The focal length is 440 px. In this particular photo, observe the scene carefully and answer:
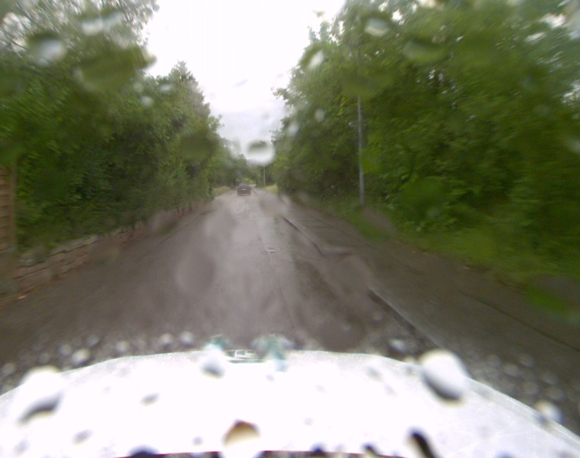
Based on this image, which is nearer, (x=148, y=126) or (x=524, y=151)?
(x=524, y=151)

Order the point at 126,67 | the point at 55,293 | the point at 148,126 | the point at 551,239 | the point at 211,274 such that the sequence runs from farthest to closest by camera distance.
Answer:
the point at 148,126 → the point at 211,274 → the point at 126,67 → the point at 55,293 → the point at 551,239

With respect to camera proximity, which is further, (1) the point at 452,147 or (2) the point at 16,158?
(1) the point at 452,147

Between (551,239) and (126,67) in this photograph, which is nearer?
(551,239)

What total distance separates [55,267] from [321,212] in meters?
14.3

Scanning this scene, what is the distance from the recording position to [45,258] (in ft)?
22.7

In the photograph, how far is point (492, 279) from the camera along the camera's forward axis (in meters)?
6.16

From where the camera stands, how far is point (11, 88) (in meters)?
5.94

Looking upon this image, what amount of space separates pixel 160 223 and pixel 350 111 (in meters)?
7.69

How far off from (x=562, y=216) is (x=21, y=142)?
7782 mm

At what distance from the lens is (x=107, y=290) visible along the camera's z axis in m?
6.64

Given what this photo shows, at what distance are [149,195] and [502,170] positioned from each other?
9.07 m

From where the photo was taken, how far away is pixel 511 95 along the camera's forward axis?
22.9ft

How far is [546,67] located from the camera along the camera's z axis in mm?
5261

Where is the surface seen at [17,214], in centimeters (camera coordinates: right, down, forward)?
(-433, -21, 654)

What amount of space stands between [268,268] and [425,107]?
5.15 m

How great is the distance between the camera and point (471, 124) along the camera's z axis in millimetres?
7334

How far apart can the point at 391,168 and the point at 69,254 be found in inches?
291

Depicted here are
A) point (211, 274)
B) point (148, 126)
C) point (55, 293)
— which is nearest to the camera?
point (55, 293)

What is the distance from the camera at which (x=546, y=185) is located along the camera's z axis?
5823 millimetres

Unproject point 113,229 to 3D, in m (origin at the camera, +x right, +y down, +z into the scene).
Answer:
(-4.34, 0.02, 10.37)

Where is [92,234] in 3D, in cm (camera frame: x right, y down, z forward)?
(-429, 13, 916)

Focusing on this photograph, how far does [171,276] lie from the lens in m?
7.57
